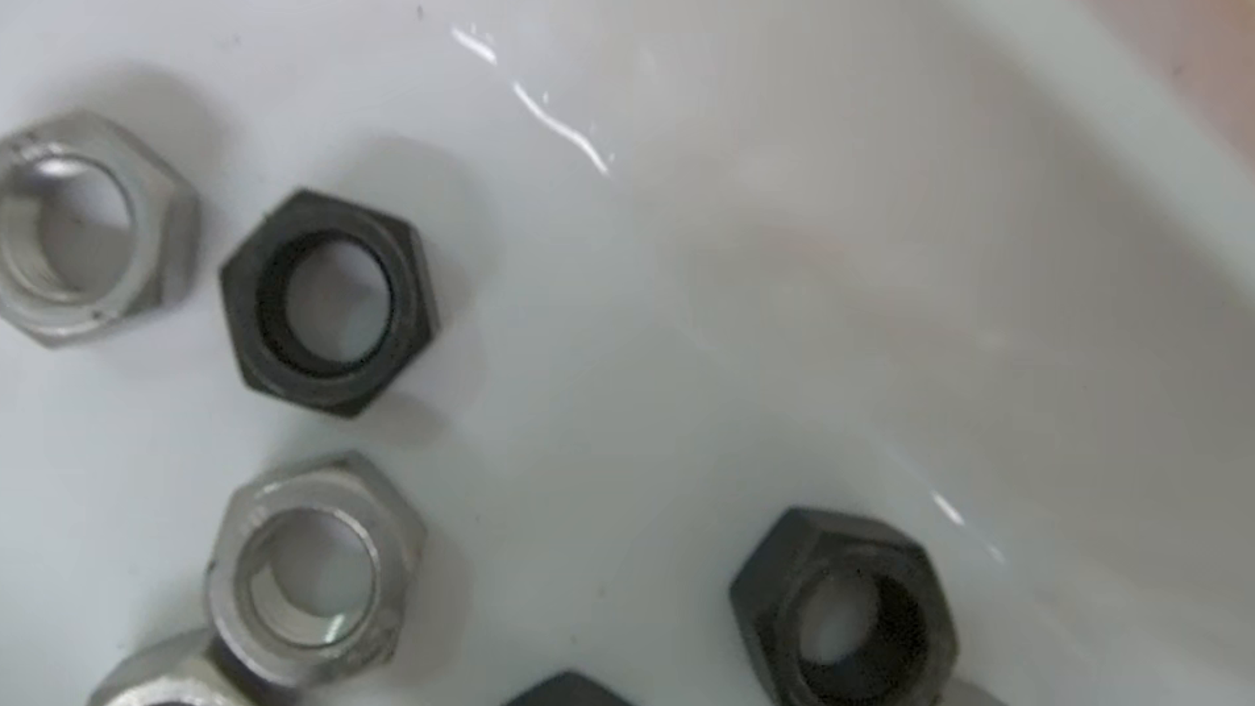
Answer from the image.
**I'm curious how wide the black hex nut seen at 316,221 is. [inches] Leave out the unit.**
1.0

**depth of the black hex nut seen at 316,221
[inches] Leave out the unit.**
4.2

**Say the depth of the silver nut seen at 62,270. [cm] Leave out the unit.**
10.9

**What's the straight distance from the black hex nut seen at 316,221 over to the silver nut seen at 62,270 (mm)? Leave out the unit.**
33

